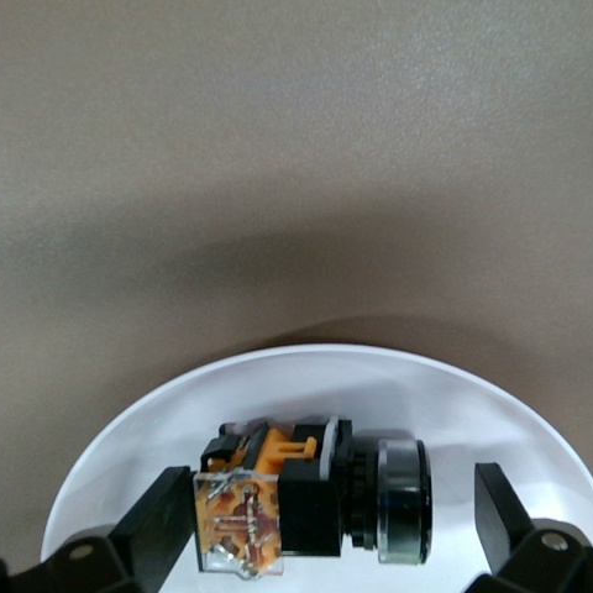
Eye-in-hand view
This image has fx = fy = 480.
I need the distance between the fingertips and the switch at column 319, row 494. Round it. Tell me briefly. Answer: 0.03 m.
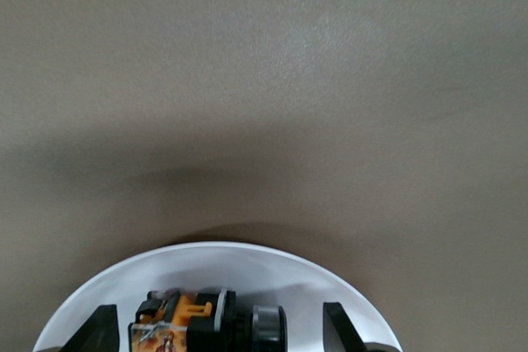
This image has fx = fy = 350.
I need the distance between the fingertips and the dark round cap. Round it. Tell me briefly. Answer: 0.03 m.
